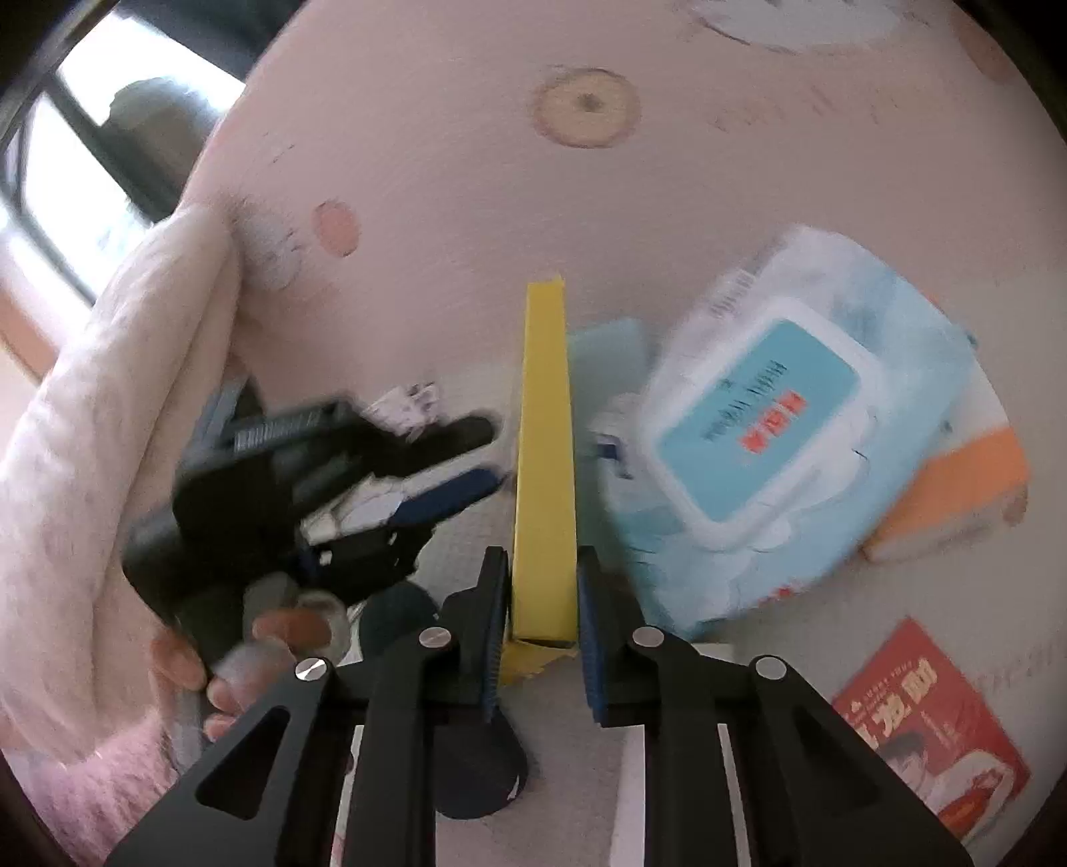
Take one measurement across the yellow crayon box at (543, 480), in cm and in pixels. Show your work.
Real size ≈ 1.9 cm
Edges: (514, 479), (575, 483)
Size in pixels = √((575 - 514)² + (483 - 479)²) = 61 px
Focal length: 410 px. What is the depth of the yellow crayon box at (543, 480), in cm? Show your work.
Depth = focal length × real size / size in pixels = 410 × 1.9 / 61 = 12.8 cm
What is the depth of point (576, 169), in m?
0.241
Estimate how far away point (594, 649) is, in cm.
7.8
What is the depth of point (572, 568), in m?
0.111
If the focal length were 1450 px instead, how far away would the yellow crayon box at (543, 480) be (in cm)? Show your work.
Depth = focal length × real size / size in pixels = 1450 × 1.9 / 61 = 45.2 cm
